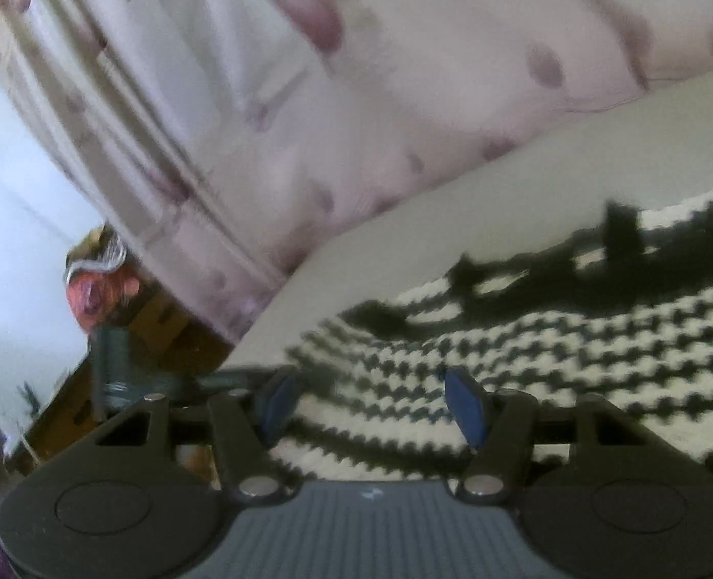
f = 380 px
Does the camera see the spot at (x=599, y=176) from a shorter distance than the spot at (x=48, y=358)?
Yes.
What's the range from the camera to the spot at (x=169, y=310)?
1046 mm.
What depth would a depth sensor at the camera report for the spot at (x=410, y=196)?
678 mm.
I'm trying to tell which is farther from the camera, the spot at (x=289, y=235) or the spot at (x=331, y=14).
The spot at (x=289, y=235).
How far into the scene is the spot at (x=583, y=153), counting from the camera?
391 mm.
